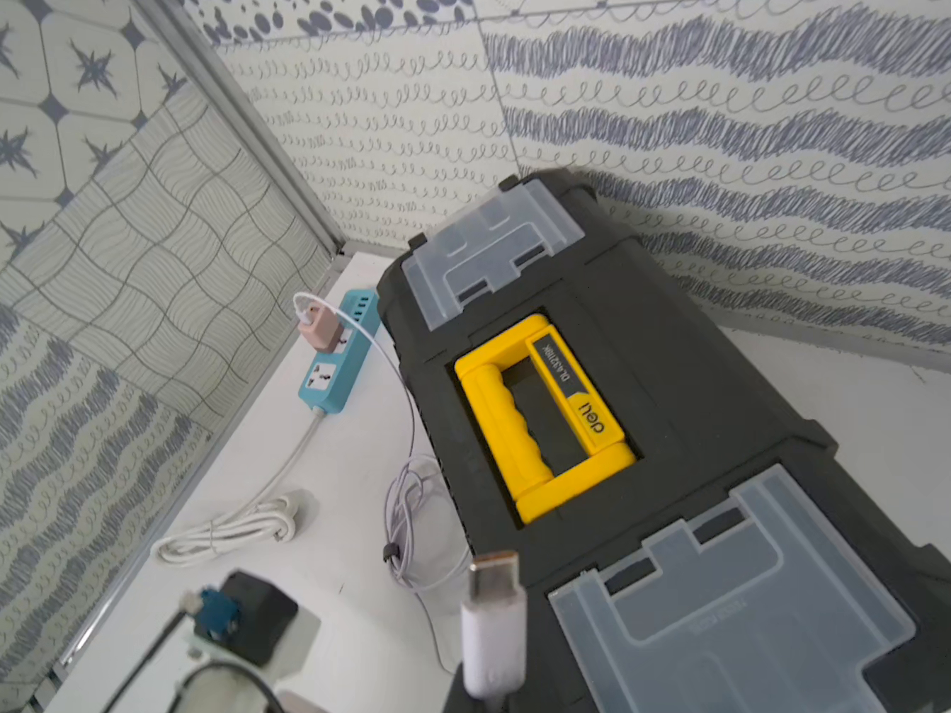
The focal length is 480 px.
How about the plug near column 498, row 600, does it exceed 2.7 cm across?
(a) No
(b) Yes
a
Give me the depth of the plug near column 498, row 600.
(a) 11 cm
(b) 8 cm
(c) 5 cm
b
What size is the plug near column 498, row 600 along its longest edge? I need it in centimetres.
2 cm.
